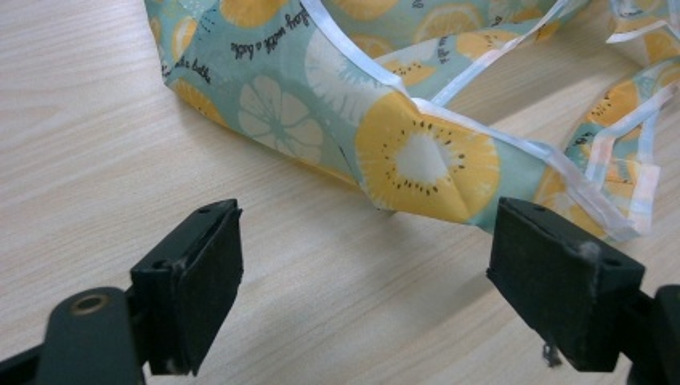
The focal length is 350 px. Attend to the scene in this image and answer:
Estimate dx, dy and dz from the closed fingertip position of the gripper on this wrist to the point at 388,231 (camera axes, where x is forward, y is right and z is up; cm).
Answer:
(3.6, 1.1, -0.9)

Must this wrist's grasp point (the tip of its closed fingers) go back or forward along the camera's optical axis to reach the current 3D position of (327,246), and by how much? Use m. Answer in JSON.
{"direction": "forward", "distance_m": 0.032}

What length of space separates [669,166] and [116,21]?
1.072 ft

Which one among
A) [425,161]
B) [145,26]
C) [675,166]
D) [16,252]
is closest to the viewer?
[425,161]

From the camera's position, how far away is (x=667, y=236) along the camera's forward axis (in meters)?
0.156

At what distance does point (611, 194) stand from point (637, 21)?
0.124 meters

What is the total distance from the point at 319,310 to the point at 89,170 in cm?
12.3

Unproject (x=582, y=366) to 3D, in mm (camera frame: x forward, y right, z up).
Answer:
(68, 48, -34)

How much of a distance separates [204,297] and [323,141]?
0.080 m

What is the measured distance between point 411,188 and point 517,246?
4.3cm

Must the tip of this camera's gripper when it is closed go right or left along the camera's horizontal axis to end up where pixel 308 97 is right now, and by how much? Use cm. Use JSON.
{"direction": "left", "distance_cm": 2.1}

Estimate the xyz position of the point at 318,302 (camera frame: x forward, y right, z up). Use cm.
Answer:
(13.3, -0.8, -4.2)

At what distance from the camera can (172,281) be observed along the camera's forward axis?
2.48 inches

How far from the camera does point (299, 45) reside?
0.126 metres

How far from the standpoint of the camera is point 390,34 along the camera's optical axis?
189mm

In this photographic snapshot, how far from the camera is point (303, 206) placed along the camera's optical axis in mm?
155

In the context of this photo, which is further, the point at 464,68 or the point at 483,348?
the point at 464,68

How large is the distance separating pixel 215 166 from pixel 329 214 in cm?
5.9

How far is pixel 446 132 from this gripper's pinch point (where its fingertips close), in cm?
3.6

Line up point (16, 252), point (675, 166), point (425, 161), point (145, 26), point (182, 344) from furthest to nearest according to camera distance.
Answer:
point (145, 26) > point (675, 166) > point (16, 252) > point (425, 161) > point (182, 344)

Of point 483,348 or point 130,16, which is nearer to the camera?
point 483,348

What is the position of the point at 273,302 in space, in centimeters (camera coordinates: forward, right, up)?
(13.2, -2.5, -4.2)

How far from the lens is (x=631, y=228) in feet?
0.463

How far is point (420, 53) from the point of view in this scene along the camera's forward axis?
17.9 centimetres

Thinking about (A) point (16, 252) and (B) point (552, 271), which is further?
(A) point (16, 252)

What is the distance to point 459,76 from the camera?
6.37 inches

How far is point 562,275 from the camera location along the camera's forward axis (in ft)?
0.233
